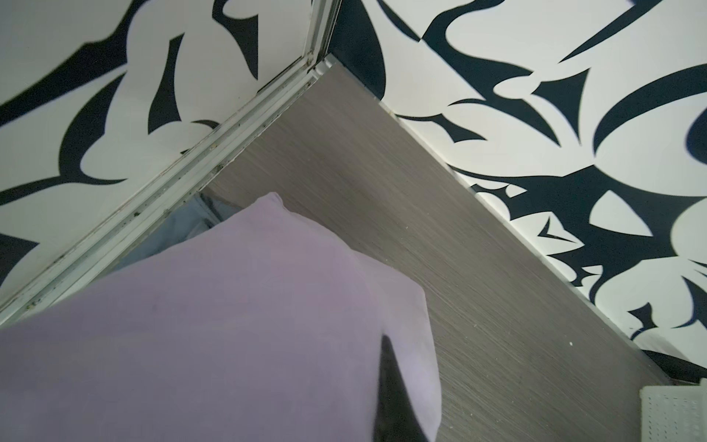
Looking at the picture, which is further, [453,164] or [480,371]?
[453,164]

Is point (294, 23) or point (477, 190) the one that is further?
point (477, 190)

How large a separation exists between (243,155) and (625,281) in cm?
77.8

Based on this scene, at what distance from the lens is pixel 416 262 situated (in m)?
0.426

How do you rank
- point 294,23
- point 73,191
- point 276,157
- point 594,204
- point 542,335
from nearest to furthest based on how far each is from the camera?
point 73,191
point 276,157
point 294,23
point 594,204
point 542,335

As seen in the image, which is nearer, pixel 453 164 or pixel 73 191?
pixel 73 191

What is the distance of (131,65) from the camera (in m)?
0.228

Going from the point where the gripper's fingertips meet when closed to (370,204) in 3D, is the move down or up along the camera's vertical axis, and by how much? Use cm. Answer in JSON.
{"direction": "up", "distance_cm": 6.2}

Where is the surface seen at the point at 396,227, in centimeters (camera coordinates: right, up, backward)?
(5.9, -2.5, -42.8)

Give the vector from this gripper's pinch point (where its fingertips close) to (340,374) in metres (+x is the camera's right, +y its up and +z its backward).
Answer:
(-0.013, -0.047, -0.064)

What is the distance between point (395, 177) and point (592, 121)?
29.6 centimetres

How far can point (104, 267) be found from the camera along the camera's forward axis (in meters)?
0.299

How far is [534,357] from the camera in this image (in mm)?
472

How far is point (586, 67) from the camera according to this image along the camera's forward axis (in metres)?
0.320

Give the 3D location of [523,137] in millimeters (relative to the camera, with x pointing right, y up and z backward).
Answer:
(276, 118, -424)

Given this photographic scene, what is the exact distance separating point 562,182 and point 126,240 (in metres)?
0.684

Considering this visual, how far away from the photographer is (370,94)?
479mm

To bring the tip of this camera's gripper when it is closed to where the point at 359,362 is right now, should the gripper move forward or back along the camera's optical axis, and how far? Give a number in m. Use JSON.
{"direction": "back", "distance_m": 0.017}

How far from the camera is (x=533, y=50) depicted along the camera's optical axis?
0.334 m

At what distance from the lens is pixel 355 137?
1.448 feet

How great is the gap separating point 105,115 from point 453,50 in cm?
43.9

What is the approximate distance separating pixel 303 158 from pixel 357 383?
0.358m

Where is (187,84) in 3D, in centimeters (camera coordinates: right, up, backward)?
(-21.1, 14.3, -29.6)

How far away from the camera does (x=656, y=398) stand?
1.745 feet

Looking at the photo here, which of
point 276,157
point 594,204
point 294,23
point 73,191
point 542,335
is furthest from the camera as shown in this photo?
point 542,335

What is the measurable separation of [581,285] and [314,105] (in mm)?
715

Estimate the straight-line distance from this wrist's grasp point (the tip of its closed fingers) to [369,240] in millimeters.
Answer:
308
